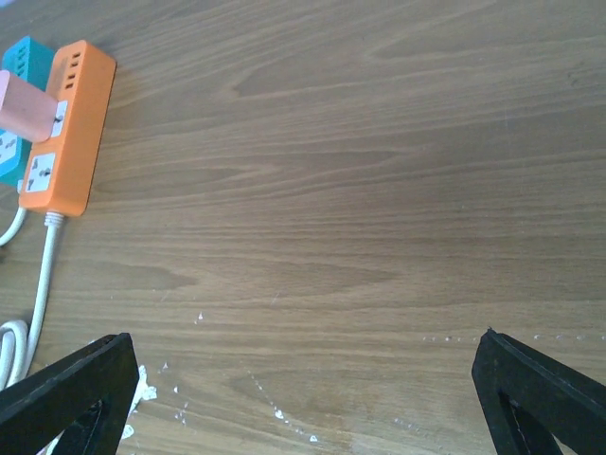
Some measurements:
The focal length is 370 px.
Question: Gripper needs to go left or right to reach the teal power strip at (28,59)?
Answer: left

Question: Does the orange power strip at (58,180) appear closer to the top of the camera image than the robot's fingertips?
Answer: yes

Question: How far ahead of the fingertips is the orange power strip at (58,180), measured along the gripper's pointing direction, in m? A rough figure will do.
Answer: 0.22 metres

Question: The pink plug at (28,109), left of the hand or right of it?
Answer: left

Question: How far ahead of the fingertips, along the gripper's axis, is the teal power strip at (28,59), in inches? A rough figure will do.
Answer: 13 inches

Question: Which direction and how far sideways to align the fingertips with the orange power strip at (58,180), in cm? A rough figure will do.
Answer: left 21 centimetres

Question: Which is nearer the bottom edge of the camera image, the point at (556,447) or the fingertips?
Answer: the point at (556,447)

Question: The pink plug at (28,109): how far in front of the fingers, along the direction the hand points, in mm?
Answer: 248 millimetres

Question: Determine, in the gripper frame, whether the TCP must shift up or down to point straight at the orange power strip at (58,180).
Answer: down

